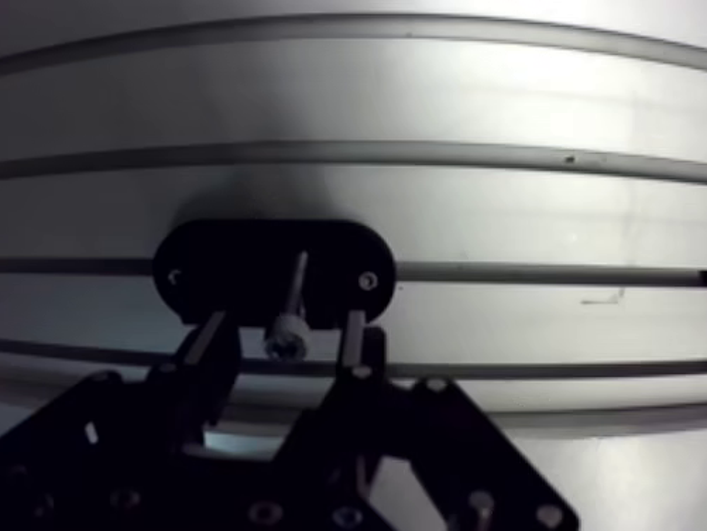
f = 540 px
- Of the spot at pixel (391, 339) and the spot at pixel (244, 86), which lies nearer to the camera?
= spot at pixel (244, 86)
- Guess how far the spot at pixel (580, 185) is from the lens. Measure in meters. Number only.
= 0.205
- Which is the more faraway one, the spot at pixel (573, 352) or the spot at pixel (298, 324)?
= spot at pixel (573, 352)
- From the camera's point of view, is the spot at pixel (364, 195) more than 0.3 meters away? True or false?
= False
- Please give distance of the spot at pixel (573, 352) from the spot at pixel (391, 339). Measure in meters. Number only.
= 0.085
